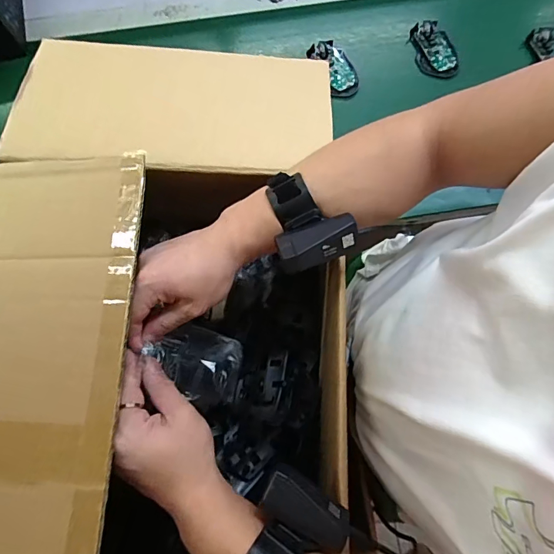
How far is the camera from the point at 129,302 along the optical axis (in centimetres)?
35.6

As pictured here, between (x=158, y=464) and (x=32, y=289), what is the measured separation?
18.7 cm

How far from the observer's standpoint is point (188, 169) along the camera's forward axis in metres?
0.416

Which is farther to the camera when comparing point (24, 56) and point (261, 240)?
point (24, 56)

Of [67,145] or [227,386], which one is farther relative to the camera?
[67,145]

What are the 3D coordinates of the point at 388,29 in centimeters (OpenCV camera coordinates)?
(20.8, -46.3, 72.0)

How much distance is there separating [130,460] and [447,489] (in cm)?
23.7

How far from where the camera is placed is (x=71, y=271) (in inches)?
14.48

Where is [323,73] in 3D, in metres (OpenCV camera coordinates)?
(0.060, -0.258, 0.495)

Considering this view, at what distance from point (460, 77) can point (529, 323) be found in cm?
62.9

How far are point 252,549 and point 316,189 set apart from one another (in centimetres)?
28.3

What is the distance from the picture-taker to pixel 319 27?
73.2cm

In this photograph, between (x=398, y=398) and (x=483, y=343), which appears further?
(x=398, y=398)

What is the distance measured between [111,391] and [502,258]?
301mm

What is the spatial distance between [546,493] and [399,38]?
752 millimetres

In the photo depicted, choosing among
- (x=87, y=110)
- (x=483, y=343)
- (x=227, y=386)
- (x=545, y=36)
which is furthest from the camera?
(x=545, y=36)

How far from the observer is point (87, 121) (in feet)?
1.630

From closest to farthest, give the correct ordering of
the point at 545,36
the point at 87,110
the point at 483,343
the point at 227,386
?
1. the point at 483,343
2. the point at 227,386
3. the point at 87,110
4. the point at 545,36

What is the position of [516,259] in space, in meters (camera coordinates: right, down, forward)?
(0.141, -0.012, 0.239)

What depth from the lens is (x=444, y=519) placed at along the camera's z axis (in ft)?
1.037

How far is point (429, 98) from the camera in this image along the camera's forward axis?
2.280 feet

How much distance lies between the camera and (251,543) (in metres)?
0.330

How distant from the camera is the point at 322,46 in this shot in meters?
0.692
